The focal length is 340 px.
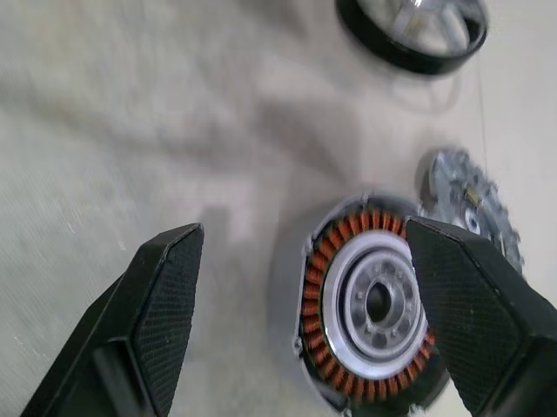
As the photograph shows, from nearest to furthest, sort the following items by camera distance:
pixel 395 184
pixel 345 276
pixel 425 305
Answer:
pixel 425 305 < pixel 345 276 < pixel 395 184

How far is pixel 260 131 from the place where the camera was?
0.521 ft

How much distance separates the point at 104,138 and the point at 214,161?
43 millimetres

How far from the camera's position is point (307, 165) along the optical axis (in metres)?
0.17

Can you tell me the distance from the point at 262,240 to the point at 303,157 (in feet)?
0.15

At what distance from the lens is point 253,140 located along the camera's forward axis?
0.16 m

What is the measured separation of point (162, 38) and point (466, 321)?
0.15m

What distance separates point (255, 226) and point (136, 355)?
93 mm

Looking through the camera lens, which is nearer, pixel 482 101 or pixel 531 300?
pixel 531 300

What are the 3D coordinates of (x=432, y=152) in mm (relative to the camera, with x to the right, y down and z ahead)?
(98, -35, 212)

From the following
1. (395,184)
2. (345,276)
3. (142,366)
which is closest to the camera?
(142,366)

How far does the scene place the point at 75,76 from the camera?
0.12 m

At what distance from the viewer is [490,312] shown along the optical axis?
6.4 centimetres

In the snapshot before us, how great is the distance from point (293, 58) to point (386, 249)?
0.10 meters

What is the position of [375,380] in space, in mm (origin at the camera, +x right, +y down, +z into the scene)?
(42, 71, 141)

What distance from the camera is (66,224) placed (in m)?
0.12

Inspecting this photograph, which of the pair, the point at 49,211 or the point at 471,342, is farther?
the point at 49,211

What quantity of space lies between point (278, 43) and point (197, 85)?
0.05 meters

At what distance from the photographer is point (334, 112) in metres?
0.18

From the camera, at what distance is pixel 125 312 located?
62 millimetres

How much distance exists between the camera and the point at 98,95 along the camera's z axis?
0.418 ft

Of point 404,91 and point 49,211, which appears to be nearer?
point 49,211

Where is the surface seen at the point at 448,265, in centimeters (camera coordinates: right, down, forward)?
(4.0, 1.3, 7.8)
